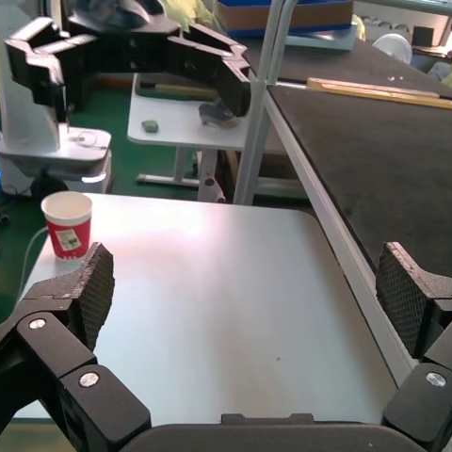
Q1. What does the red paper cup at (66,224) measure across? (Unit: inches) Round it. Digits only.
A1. 3

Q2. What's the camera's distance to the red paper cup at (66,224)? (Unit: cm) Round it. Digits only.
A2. 70

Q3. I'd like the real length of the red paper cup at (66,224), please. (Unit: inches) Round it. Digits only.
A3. 5

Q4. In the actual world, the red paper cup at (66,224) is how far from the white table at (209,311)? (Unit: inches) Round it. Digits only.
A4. 11

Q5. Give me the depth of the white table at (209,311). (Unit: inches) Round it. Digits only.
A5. 27

